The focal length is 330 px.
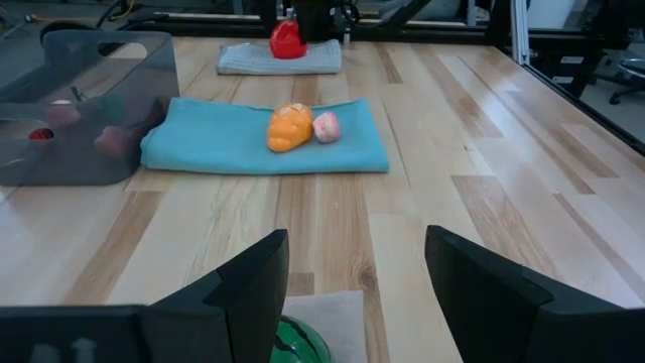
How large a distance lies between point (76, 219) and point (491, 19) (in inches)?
30.10

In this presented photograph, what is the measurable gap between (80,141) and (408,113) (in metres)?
0.35

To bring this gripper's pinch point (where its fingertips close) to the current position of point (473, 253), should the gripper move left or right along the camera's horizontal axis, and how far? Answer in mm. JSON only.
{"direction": "right", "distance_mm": 27}

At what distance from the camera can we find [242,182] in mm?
305

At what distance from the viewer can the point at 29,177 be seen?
283 mm

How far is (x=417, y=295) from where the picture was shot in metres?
0.22

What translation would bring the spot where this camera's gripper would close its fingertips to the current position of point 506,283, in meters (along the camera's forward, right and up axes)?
(-0.043, 0.027, -0.001)

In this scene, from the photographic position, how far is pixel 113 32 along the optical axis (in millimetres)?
379

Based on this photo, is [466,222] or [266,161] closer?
[466,222]

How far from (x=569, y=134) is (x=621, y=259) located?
0.21m

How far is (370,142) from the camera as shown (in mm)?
337

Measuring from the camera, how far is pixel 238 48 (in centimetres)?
53.7

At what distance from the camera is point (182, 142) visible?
0.32 meters

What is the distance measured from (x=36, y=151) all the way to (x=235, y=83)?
26.7 cm

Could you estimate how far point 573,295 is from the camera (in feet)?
0.20

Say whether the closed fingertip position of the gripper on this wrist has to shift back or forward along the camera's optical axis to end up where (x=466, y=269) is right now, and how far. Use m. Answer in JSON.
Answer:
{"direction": "back", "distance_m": 0.029}

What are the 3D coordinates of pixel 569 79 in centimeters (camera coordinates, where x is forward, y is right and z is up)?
(72.9, 55.1, 23.8)

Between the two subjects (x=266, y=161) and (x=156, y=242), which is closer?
(x=156, y=242)

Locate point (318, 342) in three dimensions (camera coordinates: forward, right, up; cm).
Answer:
(13.0, -0.3, -6.3)

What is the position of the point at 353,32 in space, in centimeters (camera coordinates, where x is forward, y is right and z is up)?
(66.0, 5.6, 30.8)

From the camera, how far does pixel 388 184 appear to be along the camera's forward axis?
1.018ft

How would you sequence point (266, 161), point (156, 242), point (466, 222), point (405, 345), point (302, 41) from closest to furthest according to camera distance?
point (405, 345) < point (156, 242) < point (466, 222) < point (266, 161) < point (302, 41)

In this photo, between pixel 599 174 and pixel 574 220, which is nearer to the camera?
pixel 574 220

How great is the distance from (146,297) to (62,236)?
0.10 metres

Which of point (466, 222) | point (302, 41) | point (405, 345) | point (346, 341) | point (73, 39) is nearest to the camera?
point (346, 341)

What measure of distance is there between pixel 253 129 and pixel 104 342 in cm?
33.7

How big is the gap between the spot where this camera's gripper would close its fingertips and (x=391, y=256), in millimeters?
144
